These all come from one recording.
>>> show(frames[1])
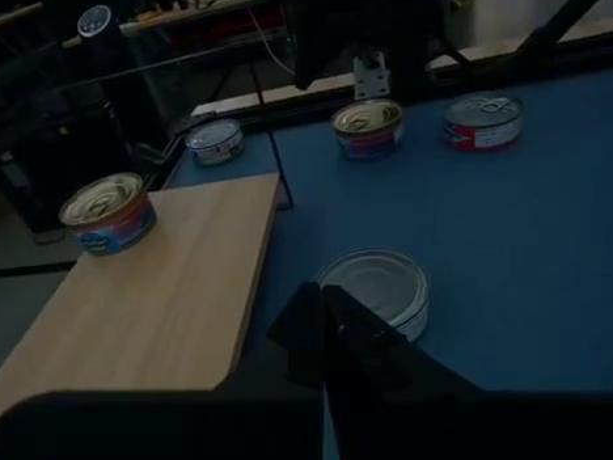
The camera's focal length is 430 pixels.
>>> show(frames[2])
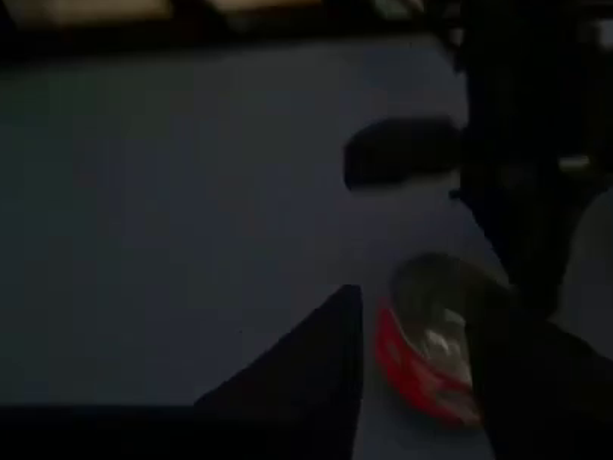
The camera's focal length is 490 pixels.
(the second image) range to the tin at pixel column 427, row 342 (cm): 22.3
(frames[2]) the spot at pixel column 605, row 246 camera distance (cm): 31.7
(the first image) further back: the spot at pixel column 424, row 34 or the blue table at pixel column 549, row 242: spot at pixel column 424, row 34
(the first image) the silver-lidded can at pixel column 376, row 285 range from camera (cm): 31.6
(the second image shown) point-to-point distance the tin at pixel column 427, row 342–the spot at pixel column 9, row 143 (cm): 41.1
